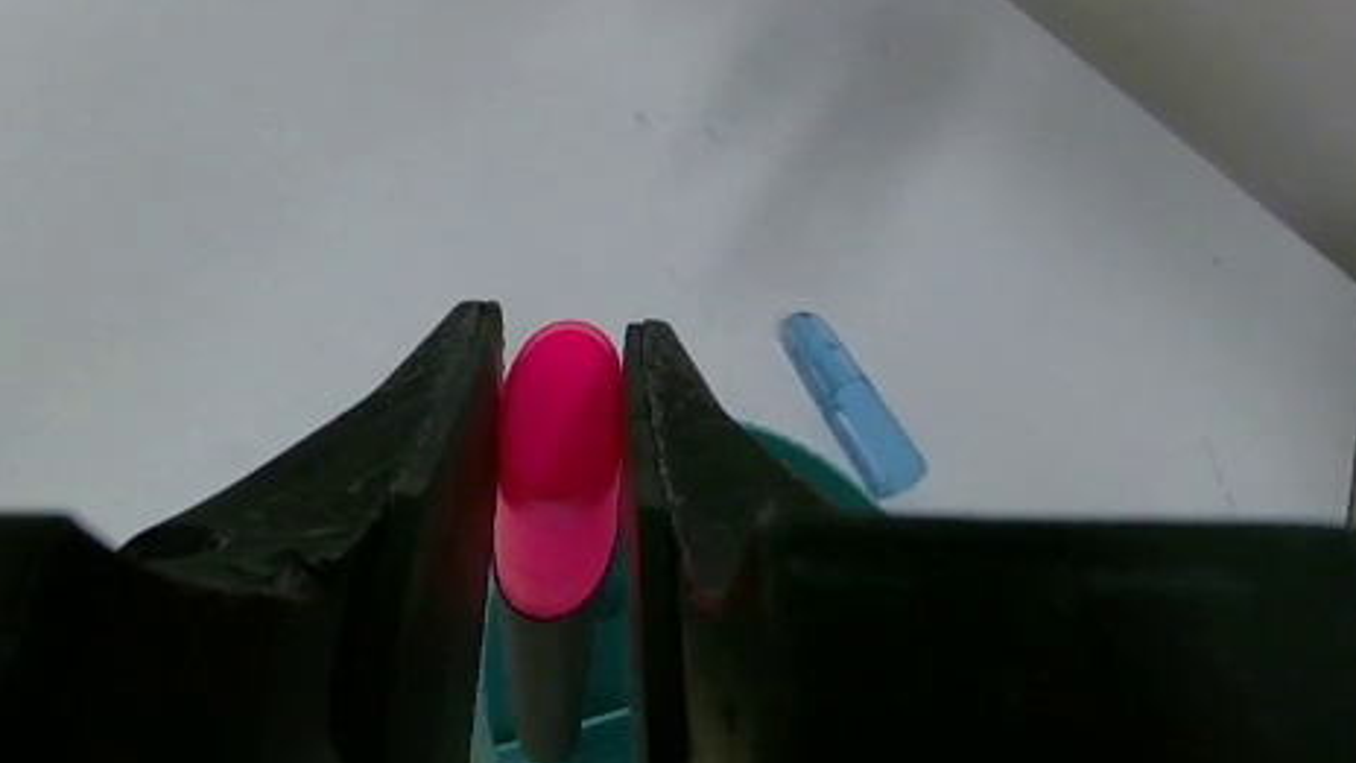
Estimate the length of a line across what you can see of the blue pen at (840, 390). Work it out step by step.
True size ≈ 8.7 cm
Edges: (791, 315), (907, 490)
Apparent size = √((907 − 791)² + (490 − 315)²) = 210 px
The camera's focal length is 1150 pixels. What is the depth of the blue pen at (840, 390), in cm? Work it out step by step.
Distance from the camera = focal length × true size ÷ apparent size = 1150 × 8.7 ÷ 210 = 47.6 cm
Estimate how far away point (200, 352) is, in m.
0.392
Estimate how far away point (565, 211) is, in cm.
48.9
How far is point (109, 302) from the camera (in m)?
0.389
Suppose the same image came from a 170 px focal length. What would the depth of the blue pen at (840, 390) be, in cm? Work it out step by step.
Distance from the camera = focal length × true size ÷ apparent size = 170 × 8.7 ÷ 210 = 7.0 cm
